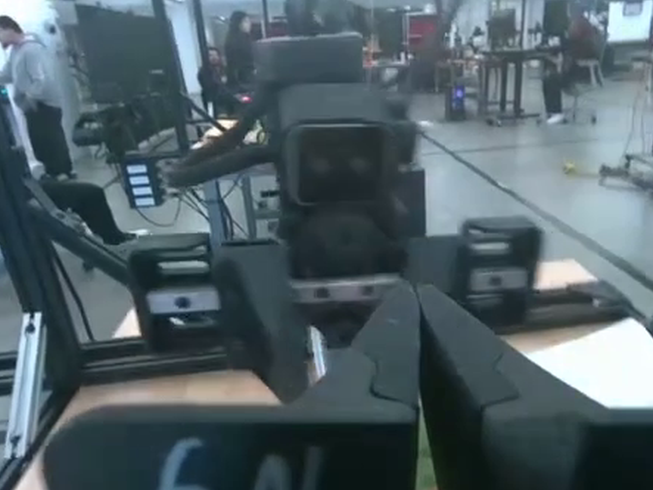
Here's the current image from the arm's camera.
Query: farther from camera: the surface at <347, 121> or the surface at <466, 412>?
Result: the surface at <347, 121>
Query: how far is it the surface at <460, 326> to the surface at <466, 412>
A rough figure will do.
Result: 23 mm
Query: Could you estimate how far the surface at <460, 326> is from the camera? A rough figure will do.
Result: 82 mm
Query: How far into the scene is the surface at <491, 129>, counting from the camera? A rough figure will do.
Result: 4977 mm
